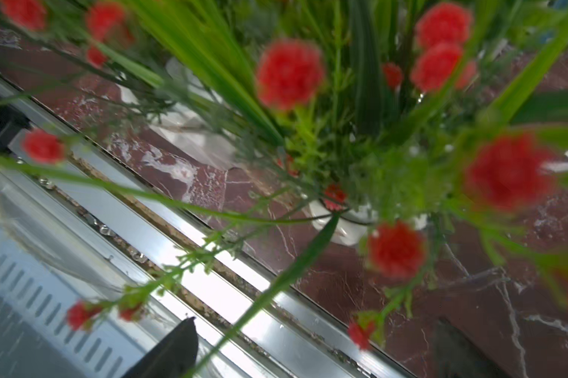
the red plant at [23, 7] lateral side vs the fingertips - left
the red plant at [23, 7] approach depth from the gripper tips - 1.1 centimetres
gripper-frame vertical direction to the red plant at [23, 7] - up
